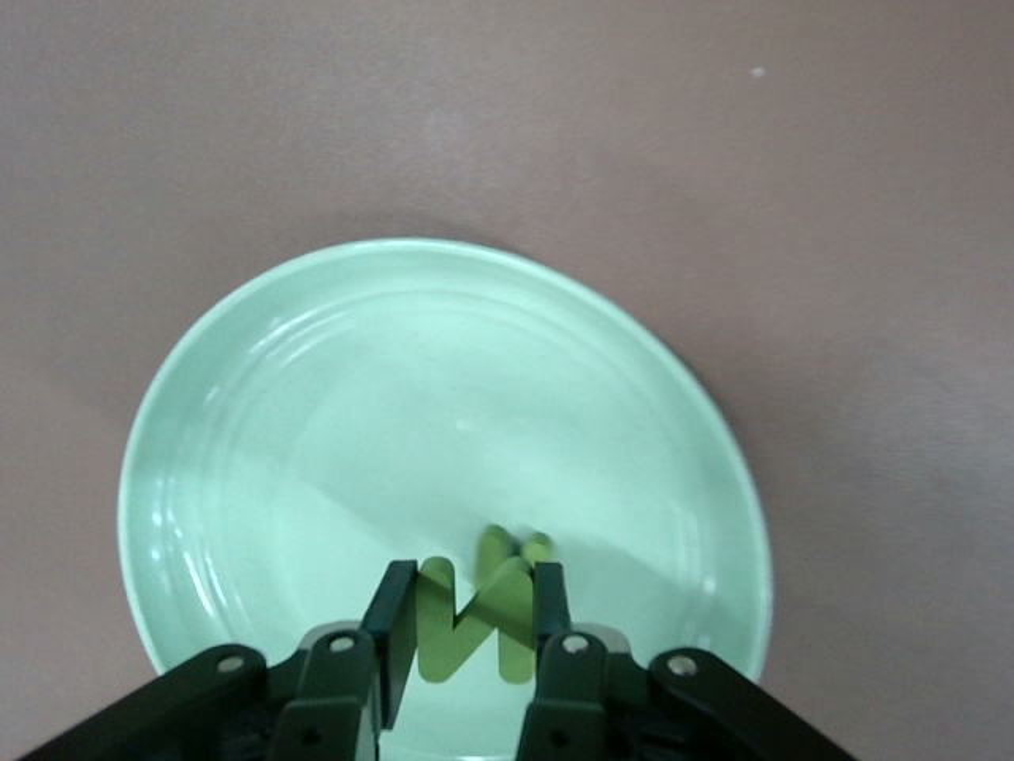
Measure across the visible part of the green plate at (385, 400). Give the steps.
Actual span ~ 18.2 cm
Edges: (128, 452), (742, 460)
Apparent span = sqrt((742 - 128)**2 + (460 - 452)**2) = 614 px
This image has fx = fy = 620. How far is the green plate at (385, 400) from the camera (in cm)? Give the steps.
Depth = focal length * actual span / apparent span = 620 * 18.2 / 614 = 18.4 cm
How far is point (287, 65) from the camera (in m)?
0.189
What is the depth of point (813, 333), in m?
0.178
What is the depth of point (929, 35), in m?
0.160
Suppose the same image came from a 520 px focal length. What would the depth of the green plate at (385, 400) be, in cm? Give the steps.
Depth = focal length * actual span / apparent span = 520 * 18.2 / 614 = 15.4 cm
